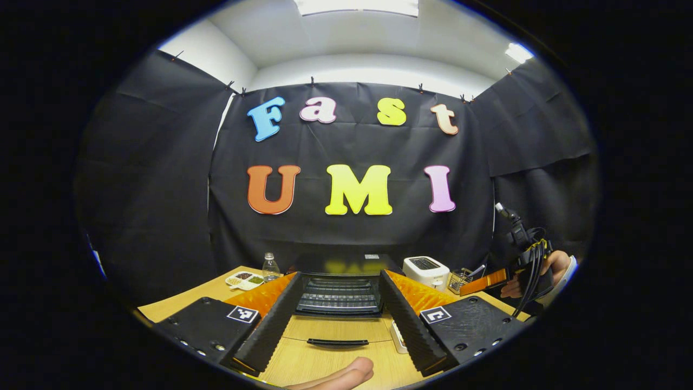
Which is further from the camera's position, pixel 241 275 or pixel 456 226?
pixel 456 226

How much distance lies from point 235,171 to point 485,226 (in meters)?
1.432

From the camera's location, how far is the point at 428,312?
0.061m

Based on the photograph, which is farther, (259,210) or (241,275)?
(259,210)

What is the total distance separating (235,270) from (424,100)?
1.579m

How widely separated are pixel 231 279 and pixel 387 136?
3.624 ft

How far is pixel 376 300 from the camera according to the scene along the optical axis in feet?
1.436

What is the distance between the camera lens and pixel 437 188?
831 mm

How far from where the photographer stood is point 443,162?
84.6 centimetres

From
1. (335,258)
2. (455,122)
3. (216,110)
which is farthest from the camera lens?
(455,122)

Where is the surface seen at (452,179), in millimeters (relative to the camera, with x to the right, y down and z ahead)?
(598, -115, 820)

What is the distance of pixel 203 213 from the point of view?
705mm

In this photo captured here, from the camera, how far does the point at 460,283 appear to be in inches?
17.98

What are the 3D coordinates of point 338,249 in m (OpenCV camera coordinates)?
(-0.030, 0.286, 0.803)

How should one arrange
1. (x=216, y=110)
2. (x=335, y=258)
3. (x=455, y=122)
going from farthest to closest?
(x=455, y=122) > (x=216, y=110) > (x=335, y=258)

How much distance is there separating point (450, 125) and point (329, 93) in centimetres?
79.5

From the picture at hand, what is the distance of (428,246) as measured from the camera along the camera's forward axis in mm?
803

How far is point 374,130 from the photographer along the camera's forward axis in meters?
0.895

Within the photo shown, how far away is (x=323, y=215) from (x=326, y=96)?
0.819 m

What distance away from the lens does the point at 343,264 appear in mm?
468

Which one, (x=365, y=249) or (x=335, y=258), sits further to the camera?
(x=365, y=249)

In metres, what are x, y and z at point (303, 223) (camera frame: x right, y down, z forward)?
(-0.200, 0.142, 0.824)

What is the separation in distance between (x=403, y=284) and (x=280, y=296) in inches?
3.47
